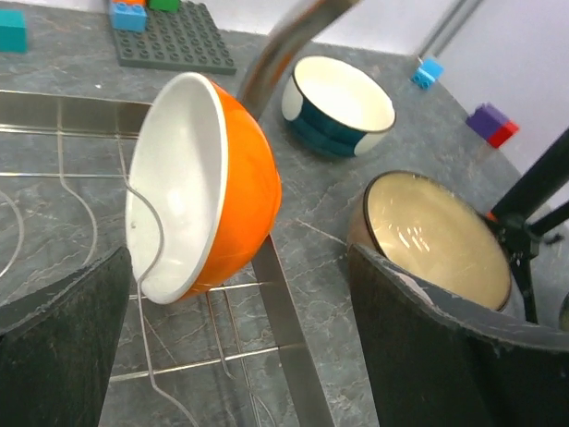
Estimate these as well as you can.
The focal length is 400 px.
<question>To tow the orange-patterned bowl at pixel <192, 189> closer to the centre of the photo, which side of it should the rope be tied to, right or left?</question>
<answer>Right</answer>
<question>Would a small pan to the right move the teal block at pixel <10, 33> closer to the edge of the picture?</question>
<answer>Yes</answer>
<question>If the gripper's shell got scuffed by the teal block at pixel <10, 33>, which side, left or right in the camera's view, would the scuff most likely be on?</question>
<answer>Left</answer>
